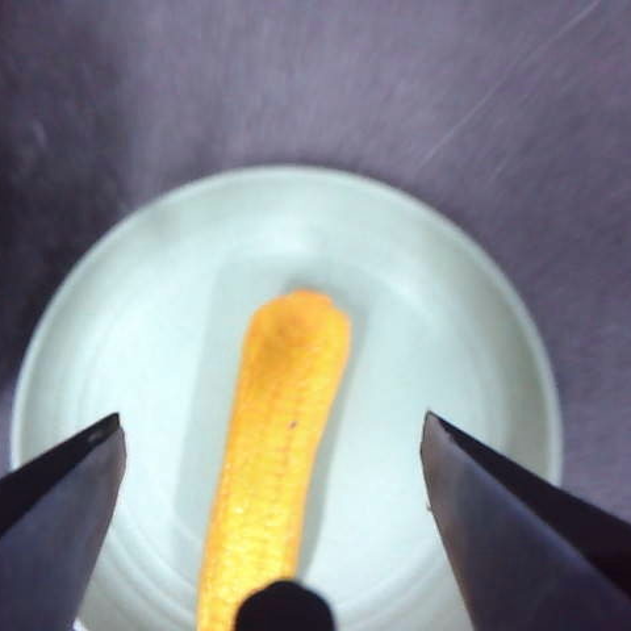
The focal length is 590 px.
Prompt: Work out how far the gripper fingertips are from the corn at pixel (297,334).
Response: Approx. 78mm

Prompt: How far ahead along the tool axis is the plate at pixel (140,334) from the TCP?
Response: Approx. 111mm

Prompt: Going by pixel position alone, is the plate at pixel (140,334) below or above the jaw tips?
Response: Above

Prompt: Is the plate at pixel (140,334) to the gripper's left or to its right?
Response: Left

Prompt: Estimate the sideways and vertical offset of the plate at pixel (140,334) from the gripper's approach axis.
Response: Left by 56mm and down by 24mm

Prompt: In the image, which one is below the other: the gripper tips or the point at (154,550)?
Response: The point at (154,550)

